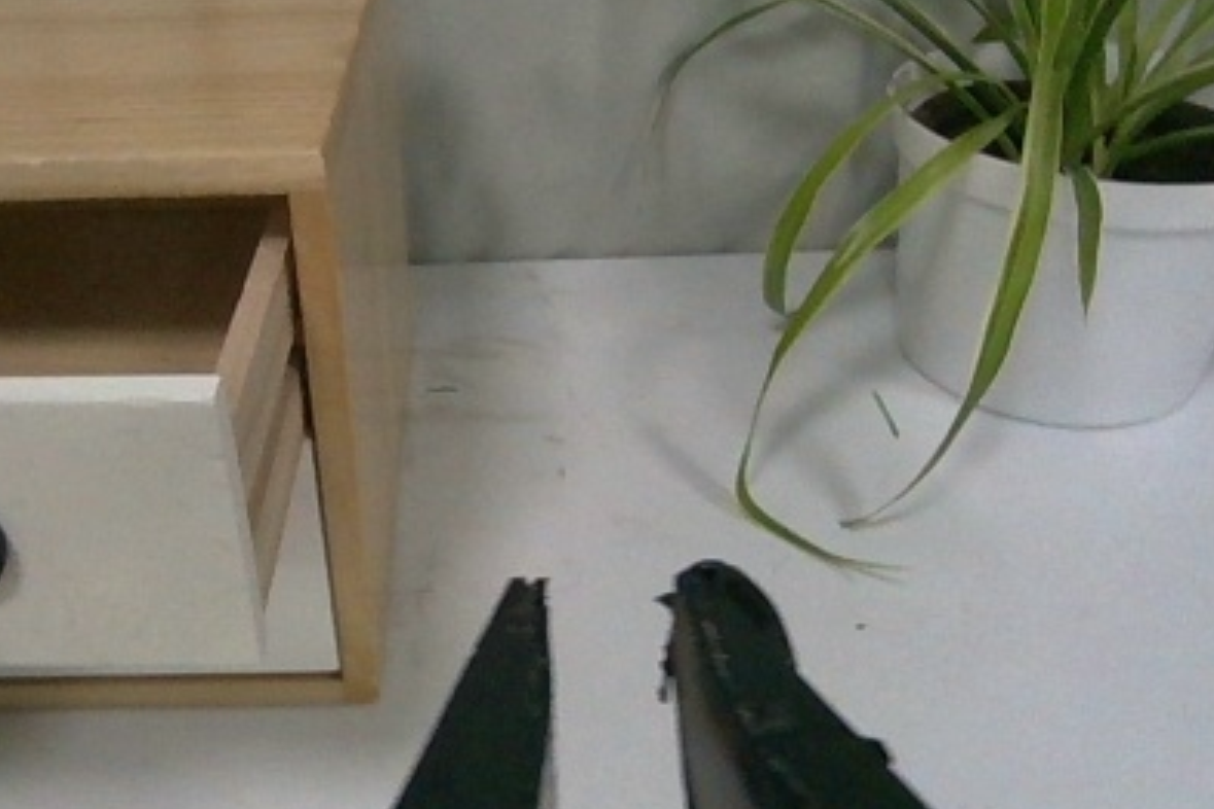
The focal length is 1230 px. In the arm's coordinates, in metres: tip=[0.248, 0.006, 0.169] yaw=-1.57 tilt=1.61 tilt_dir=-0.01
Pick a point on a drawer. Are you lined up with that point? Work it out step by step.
Drawer: at (100, 511)
Spot straight below the gripper: below the image
Gap right in the image ≈ -0.088 m
Gap up in the image ≈ 0.140 m
Image right, in the arm's axes = (cos(yaw), sin(yaw)) = (cos(-1.57), sin(-1.57)) = (0.001, -1.000)
Image up, in the arm's axes = (-sin(yaw), cos(yaw)) = (1.000, 0.001)
Move = gap right × image right + gap up × image up = -0.088 × (0.001, -1.000) + 0.140 × (1.000, 0.001) = (0.140, 0.088) m
Goal = tip + move = (0.248, 0.006) + (0.140, 0.088) = (0.388, 0.094) m
Length of the move = √(0.140² + 0.088²) = 0.165 m
Lined up (within 0.02 m)? 0.165 ≥ 0.02, so no
